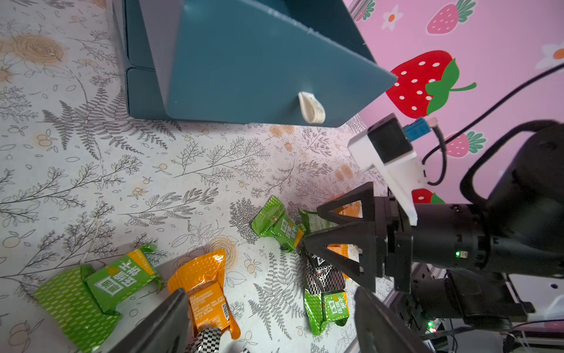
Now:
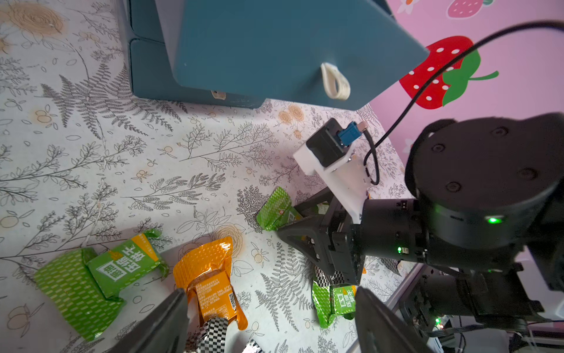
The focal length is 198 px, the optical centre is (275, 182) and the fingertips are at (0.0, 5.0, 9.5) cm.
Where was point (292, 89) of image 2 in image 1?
[273, 114]
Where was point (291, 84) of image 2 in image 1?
[272, 110]
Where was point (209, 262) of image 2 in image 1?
[203, 274]
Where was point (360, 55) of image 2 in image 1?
[332, 85]
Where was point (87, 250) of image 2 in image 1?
[85, 267]
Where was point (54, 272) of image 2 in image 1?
[54, 288]
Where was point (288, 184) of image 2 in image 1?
[280, 195]
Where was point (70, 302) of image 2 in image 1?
[70, 317]
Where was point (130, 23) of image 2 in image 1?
[127, 53]
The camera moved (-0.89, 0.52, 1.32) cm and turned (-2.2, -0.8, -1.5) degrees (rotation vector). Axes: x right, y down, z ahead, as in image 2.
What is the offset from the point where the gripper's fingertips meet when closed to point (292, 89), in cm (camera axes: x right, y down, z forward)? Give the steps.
Match in image 1: (273, 114)
Lens distortion: small
Without the rotation = (273, 114) rotated by (2.2, 0.8, 1.5) degrees = (278, 105)
Parallax in y = 105 - 89 = 16 px
Pixels from centre = 105 - 182 = -77 px
Depth = (focal length * move down - pixels from centre * move ahead) / parallax = (198 * 0.52 - (-77) * 1.32) / 16 = (102.96 - (-101.64)) / 16 = 204.6 / 16 = 12.8 cm
Right of the camera: about 1.1 cm
Down from the camera: about -5.7 cm
Offset = (right, down, depth) - fingertips = (1.1, -5.7, 12.8) - (0.0, 5.0, 9.5) = (1.1, -10.7, 3.3) cm
Between the fingers? no
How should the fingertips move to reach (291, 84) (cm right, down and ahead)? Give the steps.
Match in image 1: (272, 110)
Lens distortion: small
Without the rotation = (272, 110) rotated by (2.2, 0.8, 1.5) degrees = (277, 101)
Parallax in y = 101 - 84 = 17 px
Pixels from centre = 101 - 182 = -81 px
Depth = (focal length * move down - pixels from centre * move ahead) / parallax = (198 * 0.52 - (-81) * 1.32) / 17 = (102.96 - (-106.92)) / 17 = 209.88 / 17 = 12.3 cm
Right of the camera: about 1.1 cm
Down from the camera: about -5.8 cm
Offset = (right, down, depth) - fingertips = (1.1, -5.8, 12.3) - (0.0, 5.0, 9.5) = (1.1, -10.8, 2.8) cm
Between the fingers? no
